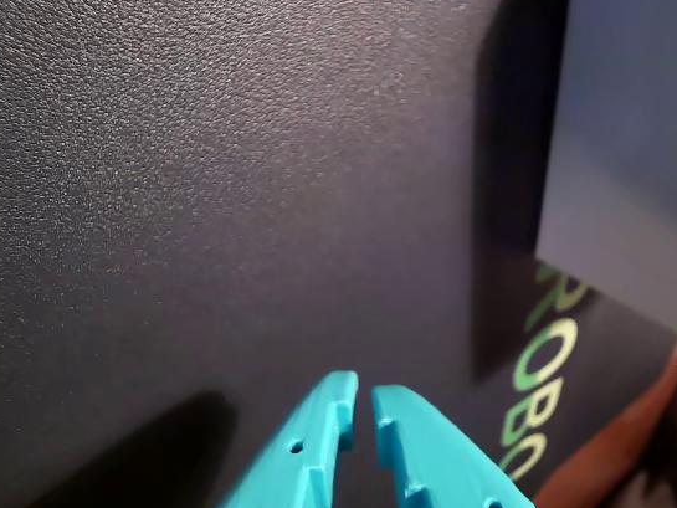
I'd like the distance from the camera to the surface at column 277, row 29. In inches, please.
~3.8 inches
If I'm looking through this camera, how far away is the box near column 660, row 153 (inches)?
~4.9 inches
When you look at this photo, can you tell me which of the two, the surface at column 22, row 271 or the surface at column 231, row 240, is positioned farther away from the camera that took it?
the surface at column 231, row 240
Now find how far the surface at column 22, row 271 is from the surface at column 277, row 29. In inches, please.
~2.9 inches
please estimate depth for the surface at column 61, row 348
In inches, please.
~3.8 inches
Work out how far the surface at column 5, row 466 is from the camera's viewpoint. In inches, please.
~3.8 inches
what is distance of the surface at column 283, row 163 to the camera
In inches, please.
~4.2 inches
